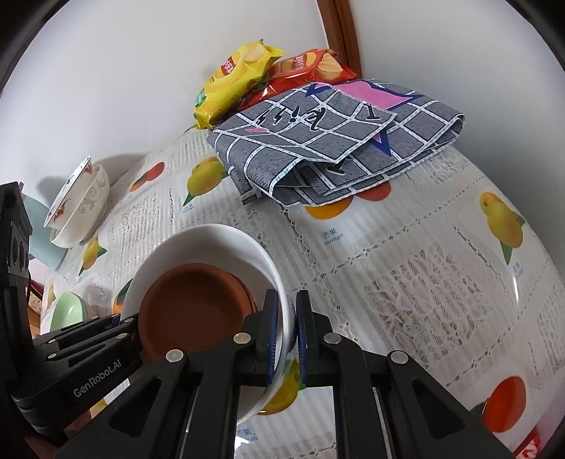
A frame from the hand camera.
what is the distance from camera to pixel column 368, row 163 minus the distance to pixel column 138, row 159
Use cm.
Approximately -22 cm
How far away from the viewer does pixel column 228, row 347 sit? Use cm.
Approximately 7 cm
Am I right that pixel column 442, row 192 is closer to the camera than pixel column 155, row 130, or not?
Yep
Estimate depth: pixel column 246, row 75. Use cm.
Approximately 25 cm
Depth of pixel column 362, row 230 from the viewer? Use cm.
Approximately 17 cm
